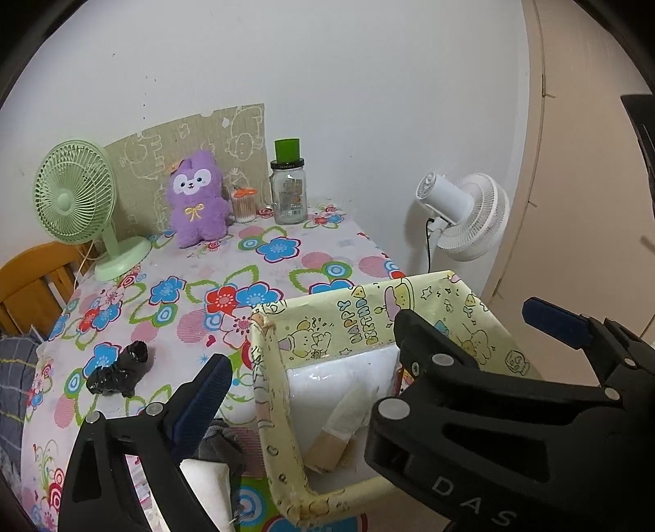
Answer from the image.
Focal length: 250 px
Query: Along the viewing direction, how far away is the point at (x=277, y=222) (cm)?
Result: Roughly 54.0 cm from the viewpoint.
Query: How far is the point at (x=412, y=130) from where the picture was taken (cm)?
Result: Roughly 62.7 cm from the viewpoint.
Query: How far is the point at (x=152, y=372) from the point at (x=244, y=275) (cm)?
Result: The distance is about 21.4 cm.
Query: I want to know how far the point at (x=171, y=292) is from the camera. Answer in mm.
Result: Close to 361 mm.
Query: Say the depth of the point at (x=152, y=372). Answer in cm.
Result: About 24.3 cm.
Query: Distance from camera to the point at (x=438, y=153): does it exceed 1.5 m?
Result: No.
